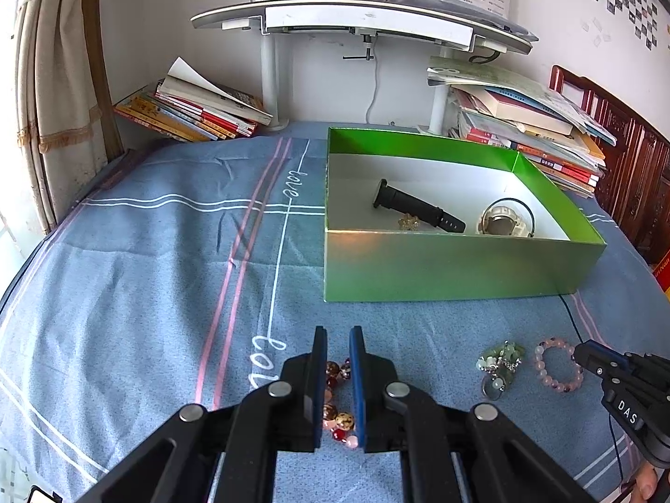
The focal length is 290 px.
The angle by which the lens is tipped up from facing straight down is 47 degrees.
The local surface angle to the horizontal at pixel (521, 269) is 90 degrees.
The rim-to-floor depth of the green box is 2.9 inches.
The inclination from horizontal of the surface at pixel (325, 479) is 0 degrees.
